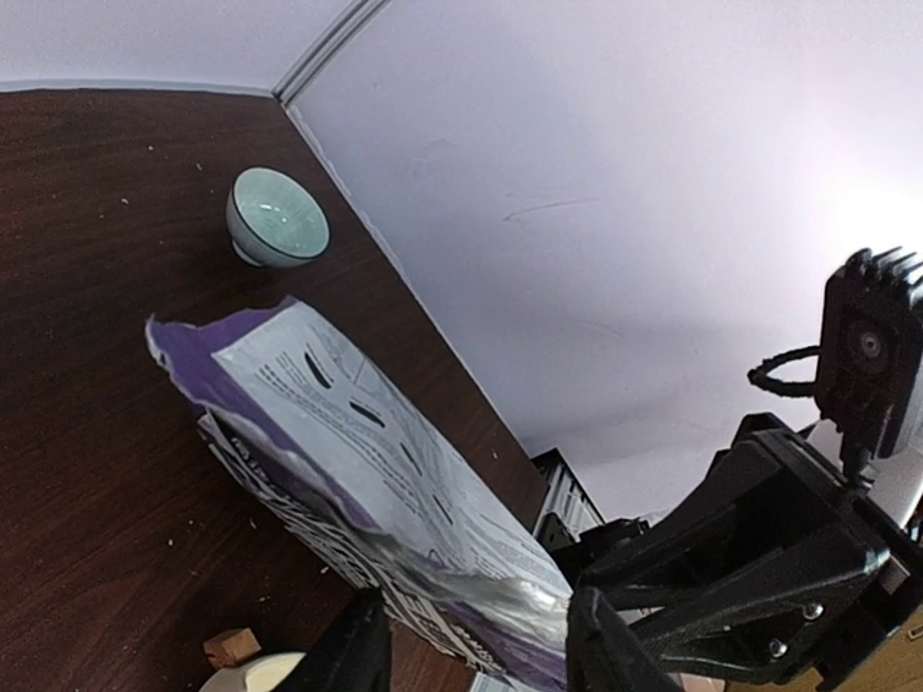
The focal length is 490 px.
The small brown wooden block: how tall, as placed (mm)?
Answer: 46 mm
